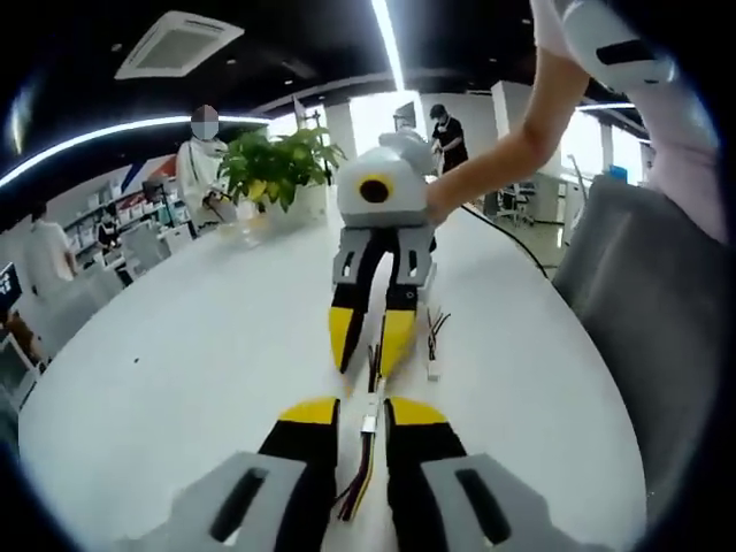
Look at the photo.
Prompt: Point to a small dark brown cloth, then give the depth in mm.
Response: Not in view

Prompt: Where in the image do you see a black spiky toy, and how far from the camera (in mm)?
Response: Not visible

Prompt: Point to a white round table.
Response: (208, 345)

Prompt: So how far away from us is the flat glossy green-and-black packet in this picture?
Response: Not in this picture

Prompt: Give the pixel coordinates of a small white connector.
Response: (368, 423)

